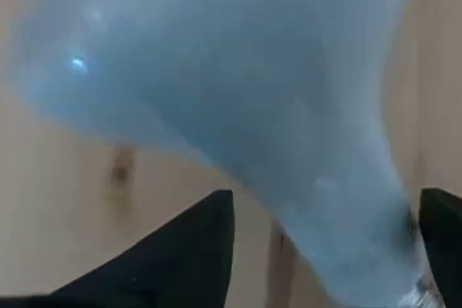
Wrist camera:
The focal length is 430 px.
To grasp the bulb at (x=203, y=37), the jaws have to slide left.
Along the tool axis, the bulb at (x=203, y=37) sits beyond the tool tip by 45 mm.
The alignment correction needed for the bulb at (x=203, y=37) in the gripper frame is 38 mm to the left and 36 mm up.
